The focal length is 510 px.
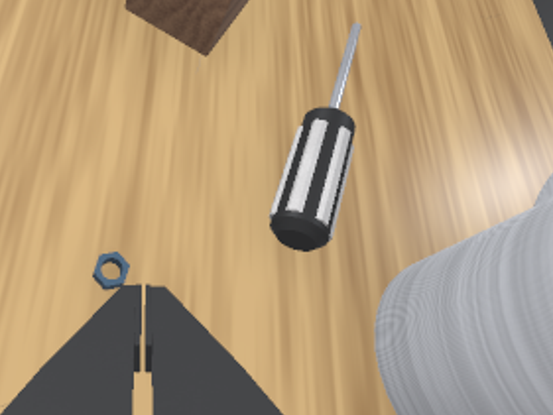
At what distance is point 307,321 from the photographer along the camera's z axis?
17.3 centimetres

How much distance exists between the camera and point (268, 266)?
0.175 m

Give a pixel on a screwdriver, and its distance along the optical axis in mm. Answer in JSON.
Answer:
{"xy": [315, 170], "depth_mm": 174}

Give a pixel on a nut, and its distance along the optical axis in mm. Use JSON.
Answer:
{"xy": [111, 260], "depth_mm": 151}

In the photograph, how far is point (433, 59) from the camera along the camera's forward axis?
25.1cm

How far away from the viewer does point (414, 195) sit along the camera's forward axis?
0.695 feet

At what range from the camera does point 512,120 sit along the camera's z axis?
0.824ft
